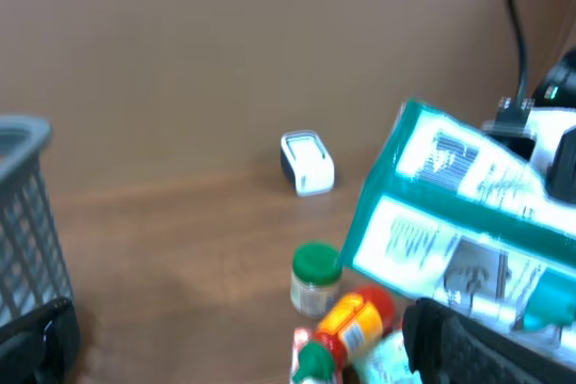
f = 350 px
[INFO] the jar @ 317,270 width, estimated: 6 centimeters
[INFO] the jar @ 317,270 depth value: 44 centimeters
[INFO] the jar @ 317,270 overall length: 10 centimeters
